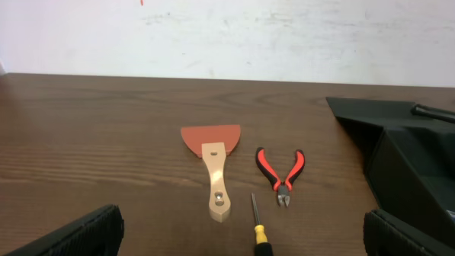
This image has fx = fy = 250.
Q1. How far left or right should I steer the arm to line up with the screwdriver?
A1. Right 0.8 inches.

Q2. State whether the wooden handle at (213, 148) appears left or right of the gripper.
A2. Left.

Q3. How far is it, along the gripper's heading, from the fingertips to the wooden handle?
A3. 9.7 inches.

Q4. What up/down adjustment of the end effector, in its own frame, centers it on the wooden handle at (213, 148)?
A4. Down 4.3 inches.

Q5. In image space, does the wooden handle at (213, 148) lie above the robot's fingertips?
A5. Yes.

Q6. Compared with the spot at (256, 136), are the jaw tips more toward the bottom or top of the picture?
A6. Bottom.

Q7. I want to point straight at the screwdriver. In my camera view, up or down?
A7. Down.

